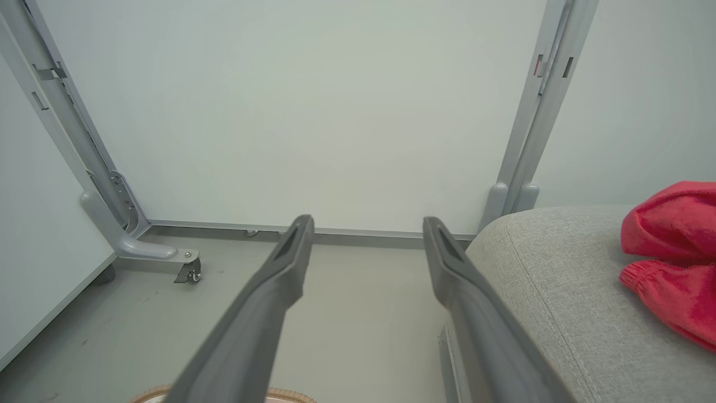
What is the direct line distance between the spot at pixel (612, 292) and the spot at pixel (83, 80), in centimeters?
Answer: The distance from the spot at pixel (612, 292) to the spot at pixel (83, 80) is 95.3 cm.
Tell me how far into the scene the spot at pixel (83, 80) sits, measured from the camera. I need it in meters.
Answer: The camera is separated from the spot at pixel (83, 80) by 0.565 m.
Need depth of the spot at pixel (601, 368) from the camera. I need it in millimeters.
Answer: The camera sees the spot at pixel (601, 368) at a depth of 200 mm.
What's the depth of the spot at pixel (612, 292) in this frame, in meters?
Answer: Relative to the camera, the spot at pixel (612, 292) sits at a depth of 0.239 m.
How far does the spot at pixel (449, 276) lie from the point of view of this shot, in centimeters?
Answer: The spot at pixel (449, 276) is at a depth of 8.1 cm.
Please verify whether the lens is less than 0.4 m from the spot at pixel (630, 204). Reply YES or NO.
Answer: NO.
